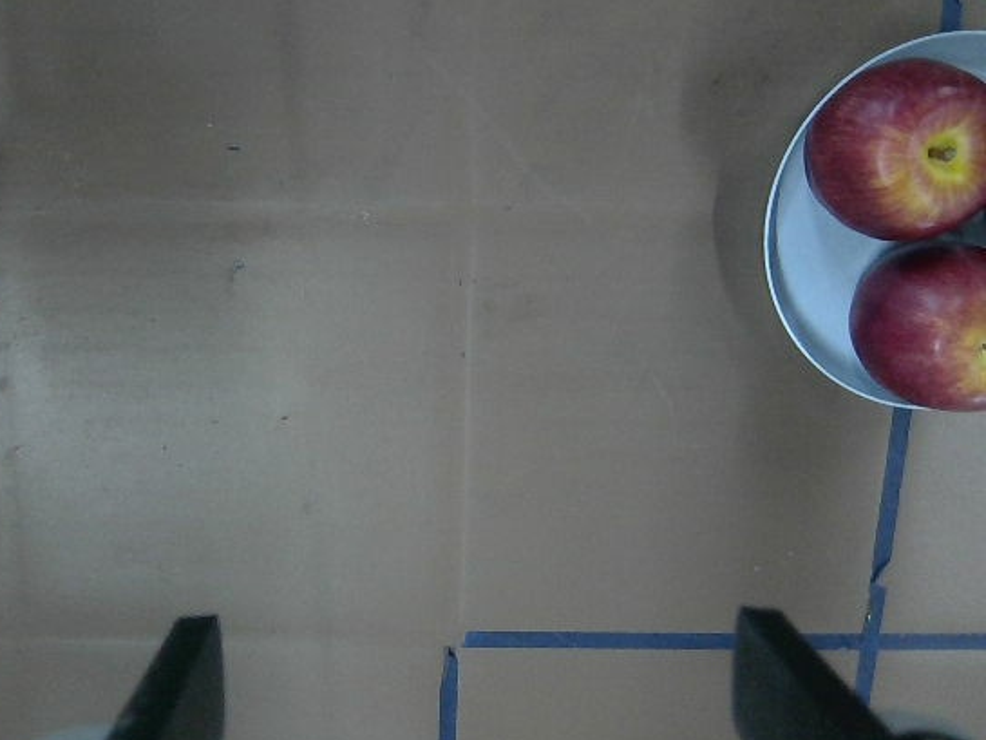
### If the apple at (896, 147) swapped spots with whatever lies at the centre of the frame, would the centre item head left or right?
Right.

### Which vertical edge of the picture, right or left, is furthest from the apple?
Left.

